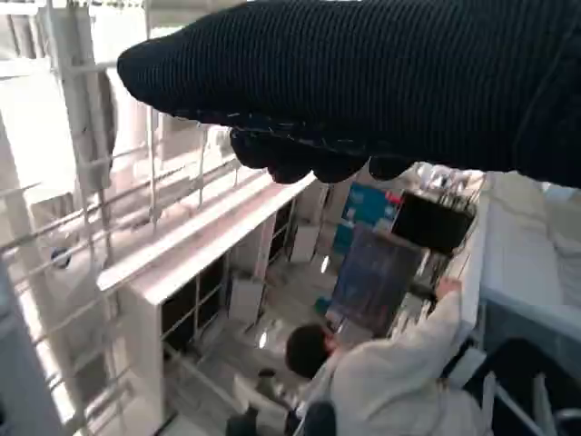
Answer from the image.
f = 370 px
How far is the point at [477, 74] from me, looking through this camera?
A: 0.023m
B: 0.011m
C: 0.051m
C
